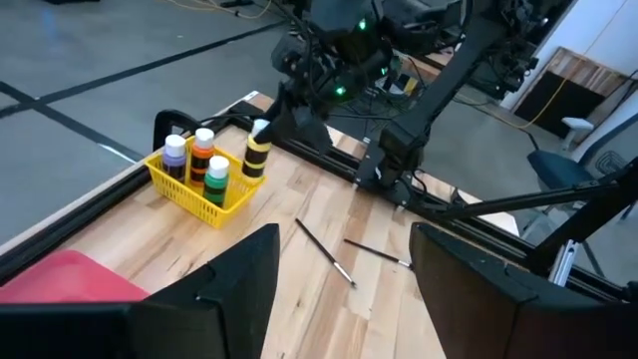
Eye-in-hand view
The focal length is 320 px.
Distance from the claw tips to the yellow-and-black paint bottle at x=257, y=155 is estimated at 370 millimeters.
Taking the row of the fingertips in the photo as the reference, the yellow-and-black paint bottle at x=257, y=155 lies above it.
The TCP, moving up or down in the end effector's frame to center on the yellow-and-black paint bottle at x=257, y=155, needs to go 65 millimeters down.
